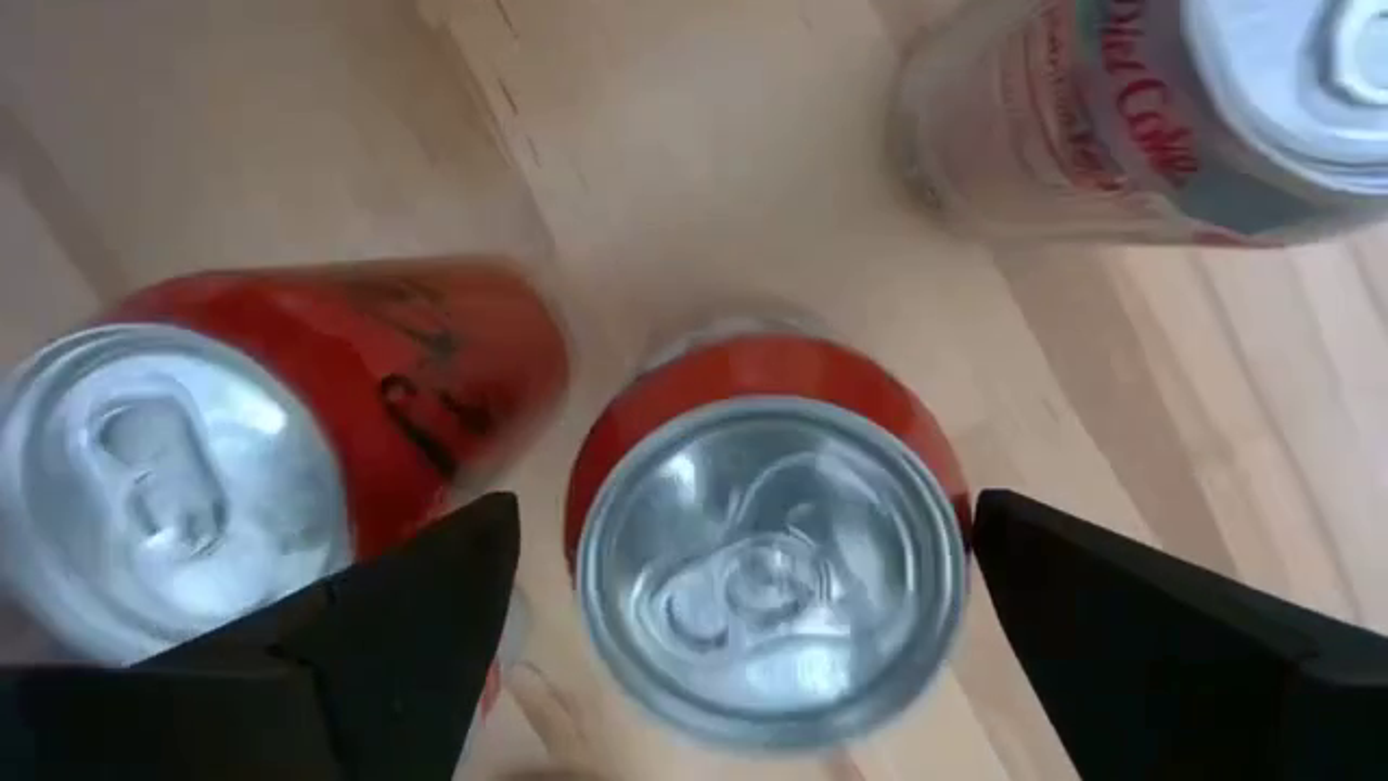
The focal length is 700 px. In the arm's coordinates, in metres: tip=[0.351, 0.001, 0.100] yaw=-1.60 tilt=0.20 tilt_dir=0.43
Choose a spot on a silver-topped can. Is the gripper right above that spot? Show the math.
Silver-topped can: pixel (768, 513)
Where the gripper would land: (753, 514)
Gap right in the picture ≈ 0.002 m
Gap up in the picture ≈ 0.003 m
Picture right, in the arm's axes = (cos(yaw), sin(yaw)) = (cos(-1.60), sin(-1.60)) = (-0.029, -1.000)
Picture up, in the arm's axes = (-sin(yaw), cos(yaw)) = (1.000, -0.029)
Move = gap right · picture right + gap up · picture up = 0.002 · (-0.029, -1.000) + 0.003 · (1.000, -0.029) = (0.003, -0.002) m
New position = tip + move = (0.351, 0.001) + (0.003, -0.002) = (0.354, -0.001) m
Length of the move = √(0.003² + (-0.002)²) = 0.004 m
Lined up (within 0.02 m)? 0.004 < 0.02, so yes
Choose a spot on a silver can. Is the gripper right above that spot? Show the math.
Silver can: pixel (1120, 120)
Where the gripper would land: (753, 514)
Gap right in the picture ≈ 0.050 m
Gap up in the picture ≈ 0.058 m
Picture right, in the arm's axes = (cos(yaw), sin(yaw)) = (cos(-1.60), sin(-1.60)) = (-0.029, -1.000)
Picture up, in the arm's axes = (-sin(yaw), cos(yaw)) = (1.000, -0.029)
Move = gap right · picture right + gap up · picture up = 0.050 · (-0.029, -1.000) + 0.058 · (1.000, -0.029) = (0.057, -0.052) m
New position = tip + move = (0.351, 0.001) + (0.057, -0.052) = (0.408, -0.051) m
Length of the move = √(0.057² + (-0.052)²) = 0.077 m
Lined up (within 0.02 m)? 0.077 ≥ 0.02, so no
